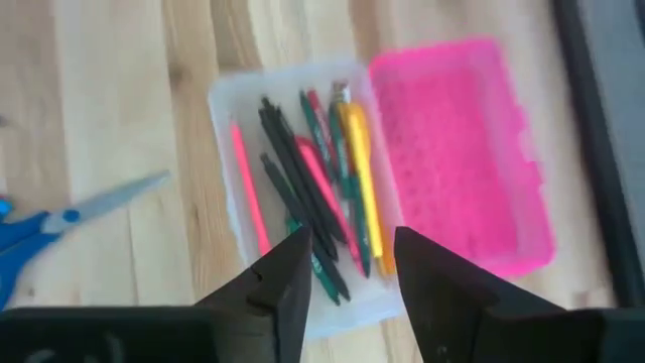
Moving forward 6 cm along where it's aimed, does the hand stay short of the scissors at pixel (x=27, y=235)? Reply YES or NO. YES
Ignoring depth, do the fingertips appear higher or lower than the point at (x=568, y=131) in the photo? lower
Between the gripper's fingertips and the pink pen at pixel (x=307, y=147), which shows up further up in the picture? the pink pen at pixel (x=307, y=147)
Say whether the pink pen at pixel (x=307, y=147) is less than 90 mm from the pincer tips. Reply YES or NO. NO
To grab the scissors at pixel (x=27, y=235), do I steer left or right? left
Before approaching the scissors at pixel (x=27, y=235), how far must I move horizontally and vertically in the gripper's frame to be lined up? 24.2 cm left and 7.0 cm down
